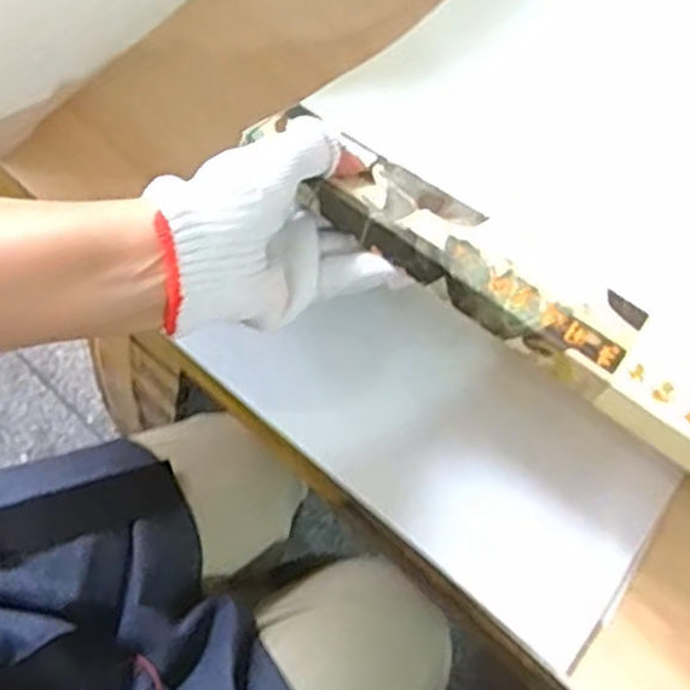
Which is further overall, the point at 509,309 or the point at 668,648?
the point at 668,648

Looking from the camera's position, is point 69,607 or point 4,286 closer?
point 4,286

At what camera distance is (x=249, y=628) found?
0.573m

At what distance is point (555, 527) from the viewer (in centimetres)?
44.8

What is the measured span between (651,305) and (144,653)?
0.361 meters

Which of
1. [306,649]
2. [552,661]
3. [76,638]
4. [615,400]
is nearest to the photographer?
[615,400]

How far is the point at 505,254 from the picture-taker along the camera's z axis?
40.7 cm

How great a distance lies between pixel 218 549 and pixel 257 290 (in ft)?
0.893

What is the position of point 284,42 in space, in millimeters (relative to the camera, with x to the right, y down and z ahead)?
(-39, -190, 517)

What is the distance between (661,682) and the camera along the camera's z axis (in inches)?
16.89

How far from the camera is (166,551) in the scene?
0.552 metres

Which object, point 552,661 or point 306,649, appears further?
point 306,649

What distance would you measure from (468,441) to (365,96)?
195mm

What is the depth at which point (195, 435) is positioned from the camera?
0.594 m

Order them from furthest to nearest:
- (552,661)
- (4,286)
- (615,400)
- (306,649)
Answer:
(306,649)
(552,661)
(615,400)
(4,286)

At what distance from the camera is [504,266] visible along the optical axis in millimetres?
400

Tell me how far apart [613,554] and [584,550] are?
1.5cm

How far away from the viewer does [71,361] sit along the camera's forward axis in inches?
48.43

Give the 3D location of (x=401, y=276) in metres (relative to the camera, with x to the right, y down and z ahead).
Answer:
(0.025, -0.034, 0.407)

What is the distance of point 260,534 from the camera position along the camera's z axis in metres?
0.609

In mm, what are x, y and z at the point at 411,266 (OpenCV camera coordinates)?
(29, -37, 399)

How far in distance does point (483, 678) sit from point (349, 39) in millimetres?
915

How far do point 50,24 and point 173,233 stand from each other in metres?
0.159
